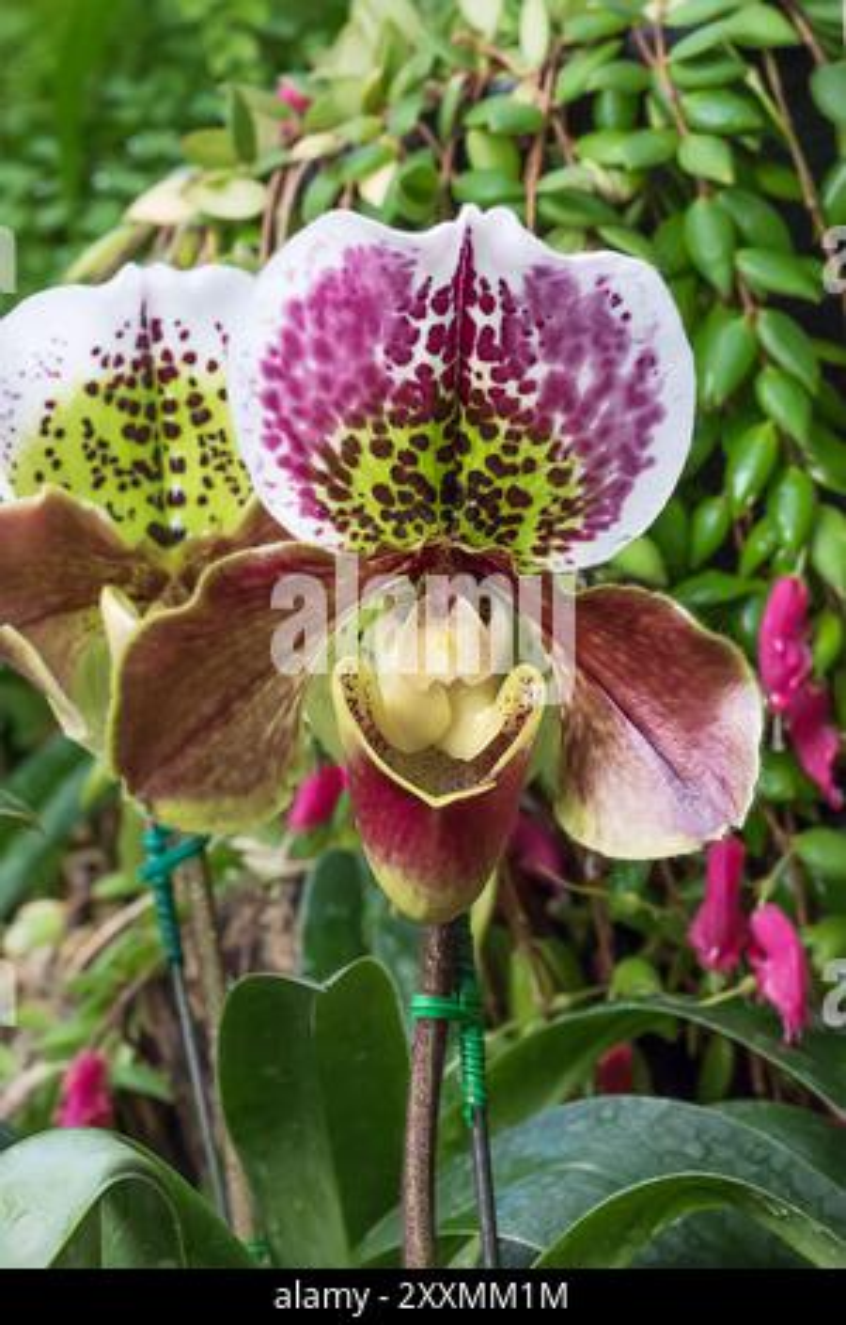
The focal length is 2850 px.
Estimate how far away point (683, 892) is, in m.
0.621
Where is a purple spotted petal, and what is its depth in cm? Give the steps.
Pixel: (463, 390)
Endpoints: (232, 362), (689, 418)
Span in pixels = √((689 − 232)² + (418 − 362)²) = 460 px
Physical span ≈ 7.0 cm
Depth = focal length × physical span ÷ span in pixels = 2850 × 7.0 ÷ 460 = 43.4 cm
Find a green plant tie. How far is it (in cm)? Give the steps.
Pixel: (466, 1024)
Endpoints: (458, 934), (472, 1123)
Span in pixels = √((472 − 458)² + (1123 − 934)²) = 190 px
Physical span ≈ 3.1 cm
Depth = focal length × physical span ÷ span in pixels = 2850 × 3.1 ÷ 190 = 46.5 cm
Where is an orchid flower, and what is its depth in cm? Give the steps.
Pixel: (458, 480)
Endpoints: (441, 920), (469, 210)
Span in pixels = √((469 − 441)² + (920 − 210)²) = 711 px
Physical span ≈ 11.0 cm
Depth = focal length × physical span ÷ span in pixels = 2850 × 11.0 ÷ 711 = 44.1 cm
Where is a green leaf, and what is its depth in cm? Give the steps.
Pixel: (317, 1106)
Endpoints: (311, 985), (322, 1264)
Span in pixels = √((322 − 311)² + (1264 − 985)²) = 279 px
Physical span ≈ 5.5 cm
Depth = focal length × physical span ÷ span in pixels = 2850 × 5.5 ÷ 279 = 56.2 cm
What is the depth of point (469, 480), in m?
0.447
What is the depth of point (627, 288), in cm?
41.9
